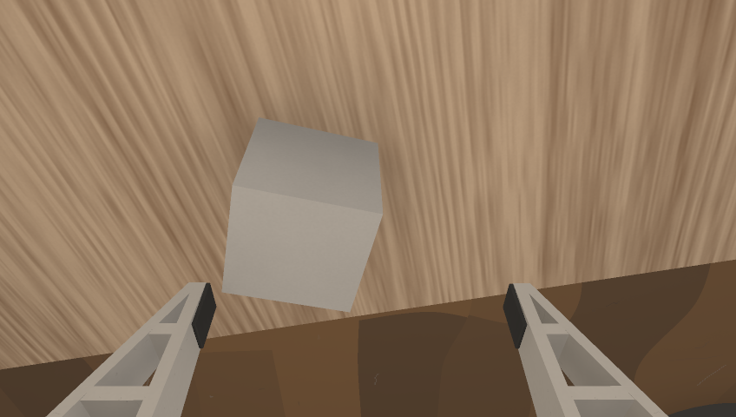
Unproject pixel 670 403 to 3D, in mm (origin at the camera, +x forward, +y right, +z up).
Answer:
(249, 160, -103)

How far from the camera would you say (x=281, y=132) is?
144mm

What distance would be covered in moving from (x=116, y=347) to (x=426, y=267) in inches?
5.71

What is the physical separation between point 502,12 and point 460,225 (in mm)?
75

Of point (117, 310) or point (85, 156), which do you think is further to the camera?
point (117, 310)

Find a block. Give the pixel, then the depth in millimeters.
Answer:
(302, 216), 123 millimeters

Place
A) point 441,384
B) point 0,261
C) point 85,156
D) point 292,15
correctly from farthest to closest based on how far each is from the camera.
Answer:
1. point 441,384
2. point 0,261
3. point 85,156
4. point 292,15

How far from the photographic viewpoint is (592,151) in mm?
158

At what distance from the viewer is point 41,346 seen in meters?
0.212

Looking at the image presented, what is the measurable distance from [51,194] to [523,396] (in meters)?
0.230

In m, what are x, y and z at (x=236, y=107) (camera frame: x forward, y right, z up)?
(0.146, -0.041, 0.031)

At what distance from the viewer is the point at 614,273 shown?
0.628 feet

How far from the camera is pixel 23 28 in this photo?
5.17 inches

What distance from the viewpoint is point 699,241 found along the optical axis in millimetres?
182

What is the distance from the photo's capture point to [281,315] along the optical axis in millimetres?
203

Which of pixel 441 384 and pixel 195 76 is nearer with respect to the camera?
pixel 195 76

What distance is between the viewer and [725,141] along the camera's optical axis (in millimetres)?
156

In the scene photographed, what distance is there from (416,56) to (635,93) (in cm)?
7.0
